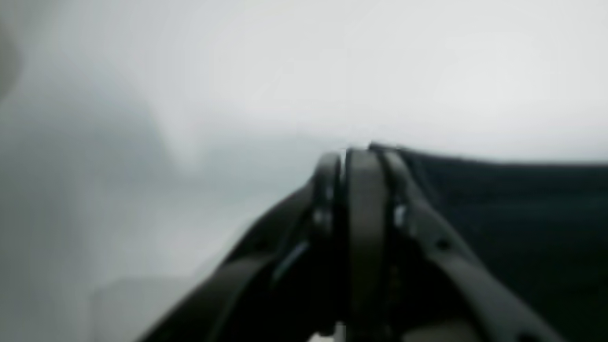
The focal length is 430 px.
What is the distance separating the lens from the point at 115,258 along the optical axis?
219 mm

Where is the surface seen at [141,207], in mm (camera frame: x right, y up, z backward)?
(-78, -18, -219)

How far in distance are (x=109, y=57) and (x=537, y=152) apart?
8.36 inches

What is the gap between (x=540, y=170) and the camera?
0.591 ft

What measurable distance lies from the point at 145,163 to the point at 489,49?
17.5 centimetres

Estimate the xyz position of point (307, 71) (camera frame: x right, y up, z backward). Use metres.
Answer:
(0.002, 0.048, -0.209)

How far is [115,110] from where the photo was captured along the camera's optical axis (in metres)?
0.22

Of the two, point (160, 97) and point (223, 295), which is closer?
point (223, 295)

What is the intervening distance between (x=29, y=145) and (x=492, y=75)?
230mm

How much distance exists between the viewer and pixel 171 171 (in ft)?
0.71

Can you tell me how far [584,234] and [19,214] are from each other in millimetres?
266

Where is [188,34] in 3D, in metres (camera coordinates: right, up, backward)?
(-0.056, 0.067, -0.220)

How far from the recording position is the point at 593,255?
6.45 inches

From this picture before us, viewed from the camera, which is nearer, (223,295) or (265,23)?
(223,295)

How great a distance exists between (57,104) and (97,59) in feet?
0.10

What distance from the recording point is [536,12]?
0.19 meters

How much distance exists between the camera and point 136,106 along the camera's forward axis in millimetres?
223

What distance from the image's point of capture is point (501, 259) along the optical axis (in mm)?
169

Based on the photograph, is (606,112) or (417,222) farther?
(606,112)

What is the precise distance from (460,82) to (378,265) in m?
0.13

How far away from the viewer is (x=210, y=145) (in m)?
0.21
